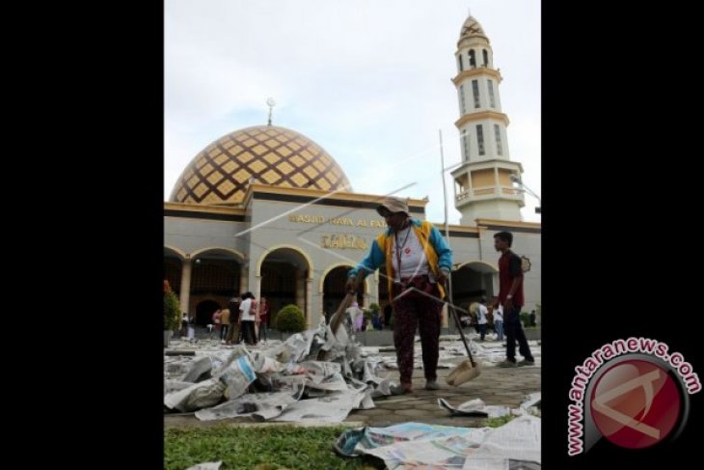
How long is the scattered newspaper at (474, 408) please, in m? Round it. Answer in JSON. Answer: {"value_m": 0.5}
